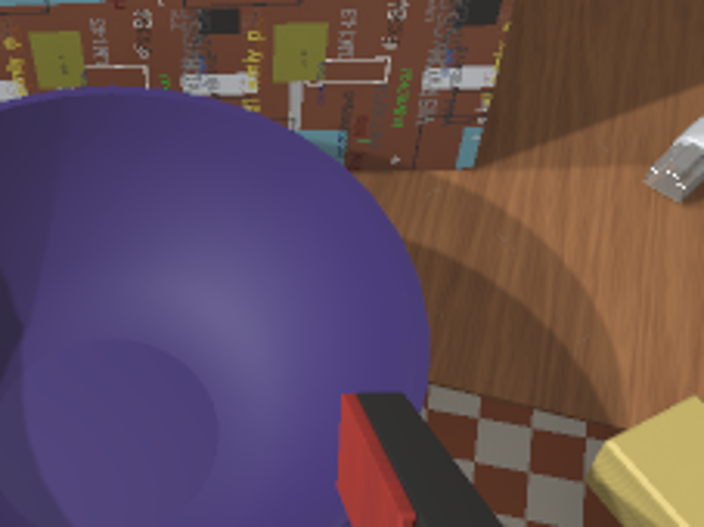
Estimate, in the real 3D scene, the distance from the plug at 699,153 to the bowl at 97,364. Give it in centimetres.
Estimated: 18.7 centimetres.

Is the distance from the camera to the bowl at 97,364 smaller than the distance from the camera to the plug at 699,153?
Yes.

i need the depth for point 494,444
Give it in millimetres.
I'd estimate 296 millimetres.

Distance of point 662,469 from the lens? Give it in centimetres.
It's about 27.0 centimetres away.

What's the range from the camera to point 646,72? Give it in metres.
0.386 metres or so.

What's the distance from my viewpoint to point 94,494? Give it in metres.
Estimated at 0.269 metres.

